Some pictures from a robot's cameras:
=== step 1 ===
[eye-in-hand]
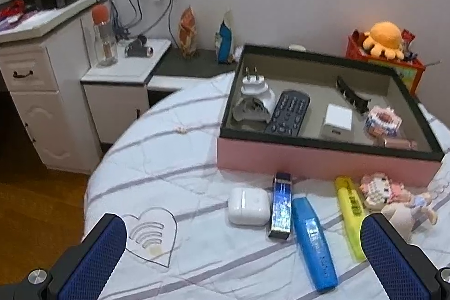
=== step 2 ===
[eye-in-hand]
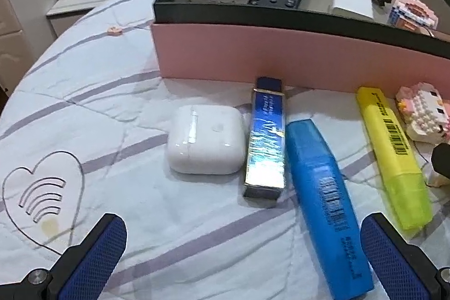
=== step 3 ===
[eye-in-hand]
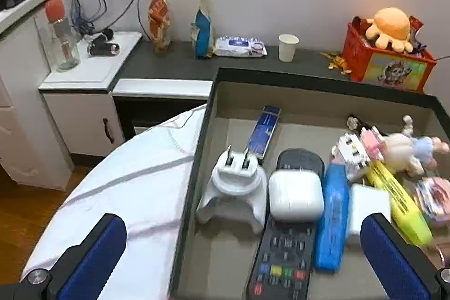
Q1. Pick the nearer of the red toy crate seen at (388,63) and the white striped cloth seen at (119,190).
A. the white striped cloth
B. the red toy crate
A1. A

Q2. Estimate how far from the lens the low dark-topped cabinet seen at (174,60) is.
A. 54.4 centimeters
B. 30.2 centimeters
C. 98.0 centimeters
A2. C

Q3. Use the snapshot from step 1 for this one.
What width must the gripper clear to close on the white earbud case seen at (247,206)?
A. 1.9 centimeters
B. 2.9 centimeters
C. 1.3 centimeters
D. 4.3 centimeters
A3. D

